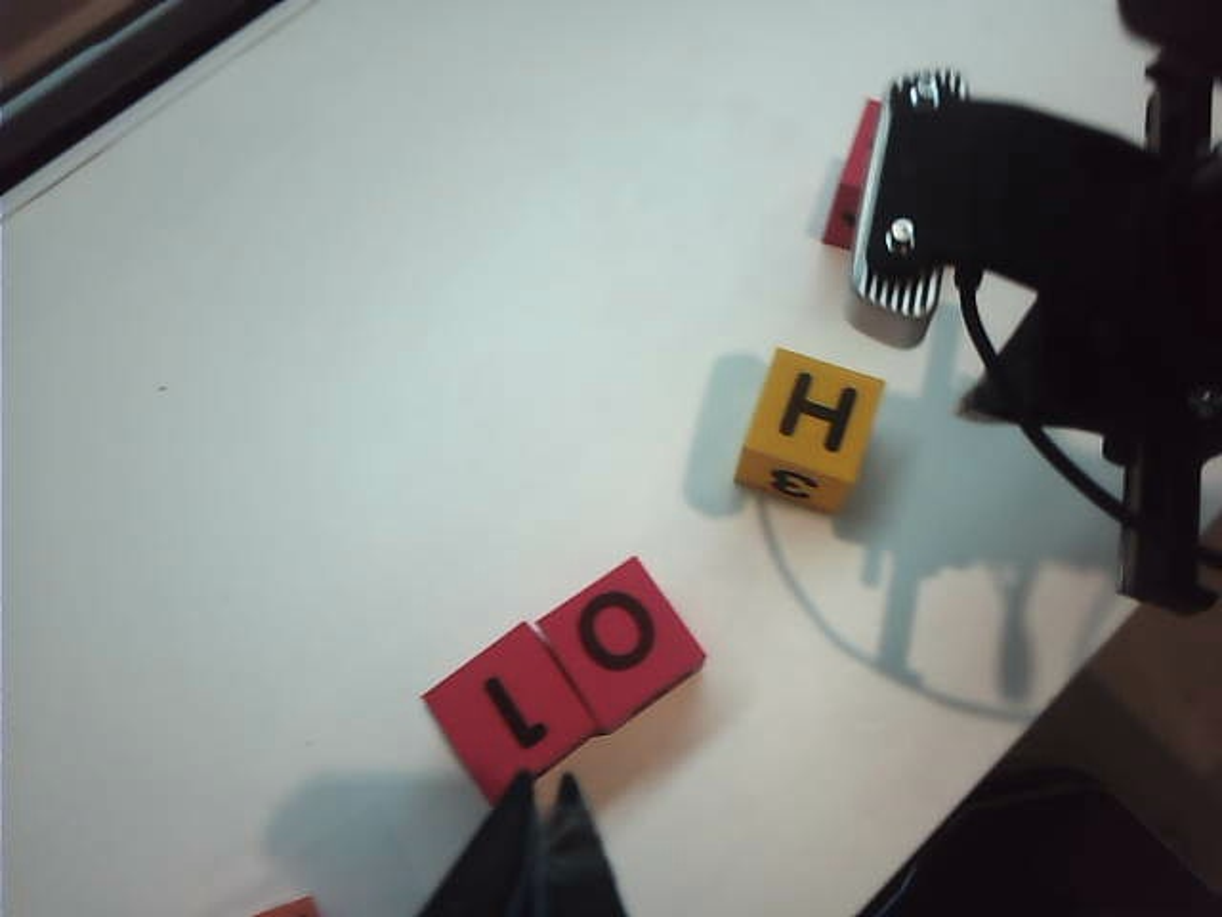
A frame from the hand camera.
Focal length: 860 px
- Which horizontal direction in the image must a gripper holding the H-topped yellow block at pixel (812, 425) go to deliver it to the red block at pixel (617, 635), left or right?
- Left
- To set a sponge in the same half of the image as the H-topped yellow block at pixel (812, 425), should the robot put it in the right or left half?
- Right
